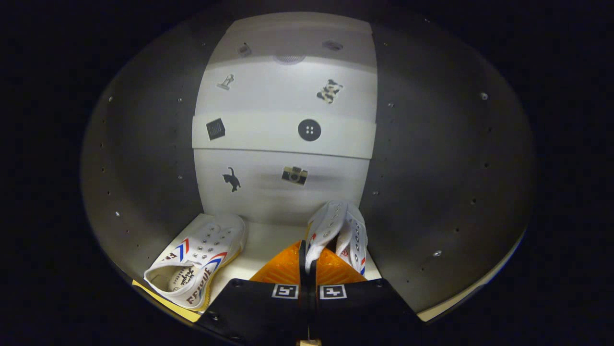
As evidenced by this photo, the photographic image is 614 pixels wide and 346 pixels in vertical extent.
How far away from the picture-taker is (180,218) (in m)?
0.205

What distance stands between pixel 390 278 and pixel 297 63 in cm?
40.8

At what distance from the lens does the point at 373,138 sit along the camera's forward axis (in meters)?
0.251

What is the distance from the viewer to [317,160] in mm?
264

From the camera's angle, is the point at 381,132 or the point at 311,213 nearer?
the point at 381,132

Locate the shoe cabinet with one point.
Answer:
[144, 158]

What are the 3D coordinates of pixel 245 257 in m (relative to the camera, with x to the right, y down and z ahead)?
(-0.099, 0.138, 0.198)

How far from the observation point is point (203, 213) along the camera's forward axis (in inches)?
11.43

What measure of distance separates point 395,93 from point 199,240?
367 mm

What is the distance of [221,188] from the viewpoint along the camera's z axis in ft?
0.906

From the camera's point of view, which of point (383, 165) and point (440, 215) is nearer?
point (440, 215)

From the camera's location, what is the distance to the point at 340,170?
0.887ft

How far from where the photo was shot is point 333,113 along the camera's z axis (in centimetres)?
23.8

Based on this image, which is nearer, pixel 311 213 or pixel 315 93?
pixel 315 93

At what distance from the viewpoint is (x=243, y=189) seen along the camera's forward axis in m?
0.278

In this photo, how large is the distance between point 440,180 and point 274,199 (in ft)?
0.857

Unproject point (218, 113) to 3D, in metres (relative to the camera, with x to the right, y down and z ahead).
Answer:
(-0.167, -0.138, 0.227)

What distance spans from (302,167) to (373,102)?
186mm

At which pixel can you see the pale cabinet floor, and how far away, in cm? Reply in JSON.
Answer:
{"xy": [269, 244], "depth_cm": 23.9}
